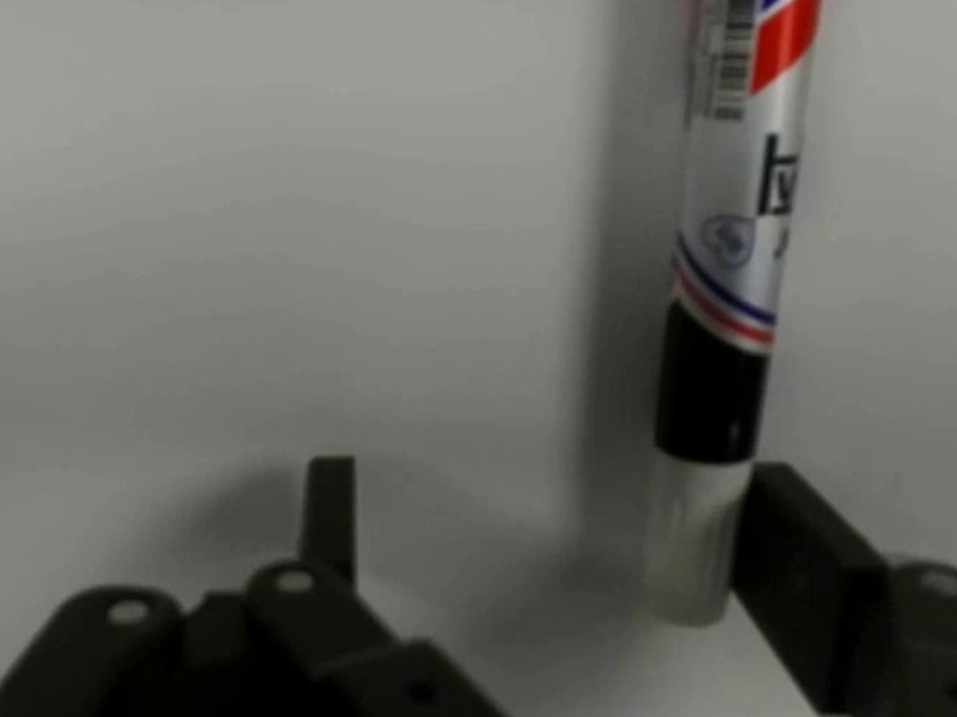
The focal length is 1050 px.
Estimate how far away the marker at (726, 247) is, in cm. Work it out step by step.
Actual size ≈ 1.4 cm
Edge pixels: (674, 241), (784, 254)
Size in pixels = √((784 - 674)² + (254 - 241)²) = 111 px
Depth = focal length × actual size / size in pixels = 1050 × 1.4 / 111 = 13.2 cm
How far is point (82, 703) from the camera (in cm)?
10.0
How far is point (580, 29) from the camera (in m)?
0.148
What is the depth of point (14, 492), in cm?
18.1
